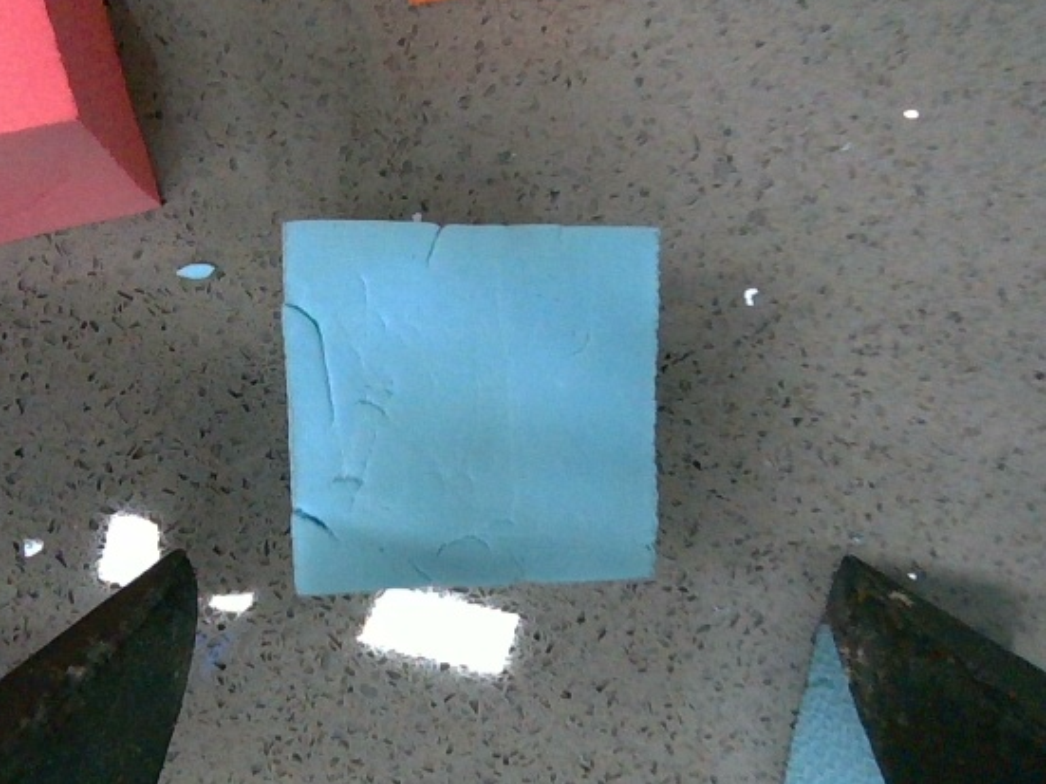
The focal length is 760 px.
Query: Let me know whether the cracked block @ 473,429 exceeds 2.8 cm in width. (Y/N)
Result: Y
